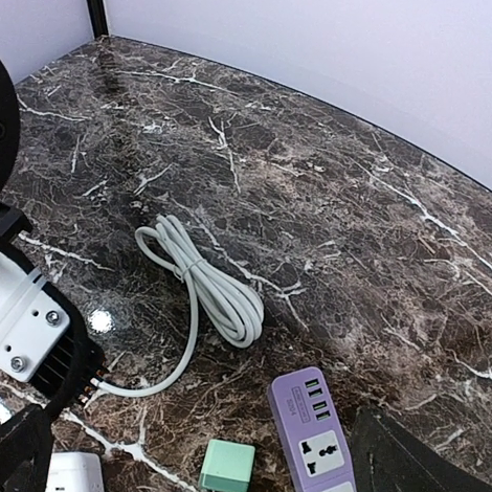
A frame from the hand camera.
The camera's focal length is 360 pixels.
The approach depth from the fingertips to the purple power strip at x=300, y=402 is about 13.7 cm.
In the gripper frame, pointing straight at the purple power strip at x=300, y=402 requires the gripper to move down.
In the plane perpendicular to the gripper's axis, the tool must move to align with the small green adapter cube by 2.2 cm to the right and 18.3 cm down.
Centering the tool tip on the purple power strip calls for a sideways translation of 8.5 cm to the right.
